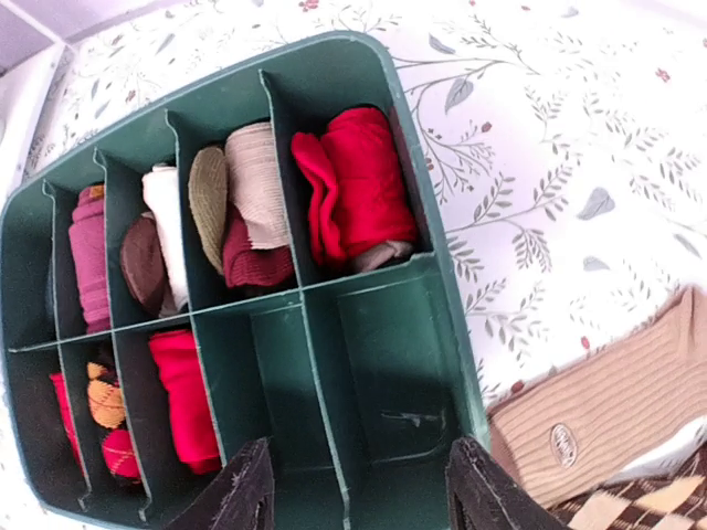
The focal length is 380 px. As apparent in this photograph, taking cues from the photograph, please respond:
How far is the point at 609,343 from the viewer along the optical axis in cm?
19.3

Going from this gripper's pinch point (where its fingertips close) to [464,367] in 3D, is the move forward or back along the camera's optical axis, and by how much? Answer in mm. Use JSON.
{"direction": "forward", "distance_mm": 37}

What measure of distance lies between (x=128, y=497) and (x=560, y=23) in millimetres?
461

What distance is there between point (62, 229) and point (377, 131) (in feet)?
0.73

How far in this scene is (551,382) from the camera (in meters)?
0.19

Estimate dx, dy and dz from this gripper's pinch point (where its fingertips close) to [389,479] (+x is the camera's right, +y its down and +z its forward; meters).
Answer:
(0.017, 0.067, 0.090)

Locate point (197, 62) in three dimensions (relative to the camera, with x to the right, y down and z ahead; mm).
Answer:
(-140, -178, 282)

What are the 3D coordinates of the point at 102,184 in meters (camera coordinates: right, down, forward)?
(-0.180, -0.056, 0.223)

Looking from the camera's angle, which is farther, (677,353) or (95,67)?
(95,67)

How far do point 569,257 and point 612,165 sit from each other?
0.07 metres

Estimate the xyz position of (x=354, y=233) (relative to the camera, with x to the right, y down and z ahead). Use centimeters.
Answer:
(-0.1, -1.4, 18.4)

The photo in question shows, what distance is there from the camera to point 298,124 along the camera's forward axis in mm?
206

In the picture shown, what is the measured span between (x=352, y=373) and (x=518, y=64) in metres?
0.24

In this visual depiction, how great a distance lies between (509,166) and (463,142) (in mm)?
33

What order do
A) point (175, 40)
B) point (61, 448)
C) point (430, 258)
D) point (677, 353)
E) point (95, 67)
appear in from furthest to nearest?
point (95, 67)
point (175, 40)
point (61, 448)
point (677, 353)
point (430, 258)

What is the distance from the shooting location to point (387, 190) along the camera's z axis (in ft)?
0.61

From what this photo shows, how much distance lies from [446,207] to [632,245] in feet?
0.42

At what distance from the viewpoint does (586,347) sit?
0.644ft

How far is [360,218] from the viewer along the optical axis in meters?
0.18

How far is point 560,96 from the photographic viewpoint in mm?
219

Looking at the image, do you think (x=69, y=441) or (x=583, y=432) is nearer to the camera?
(x=583, y=432)

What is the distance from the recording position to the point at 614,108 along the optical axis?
21.0 cm

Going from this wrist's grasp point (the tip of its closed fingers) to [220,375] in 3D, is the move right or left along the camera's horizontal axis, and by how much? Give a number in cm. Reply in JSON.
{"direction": "left", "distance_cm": 7.1}

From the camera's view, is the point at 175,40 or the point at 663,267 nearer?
the point at 663,267

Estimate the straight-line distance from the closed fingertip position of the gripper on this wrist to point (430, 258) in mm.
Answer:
79

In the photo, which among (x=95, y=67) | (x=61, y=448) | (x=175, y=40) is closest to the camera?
(x=61, y=448)

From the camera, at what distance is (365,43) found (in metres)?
0.16
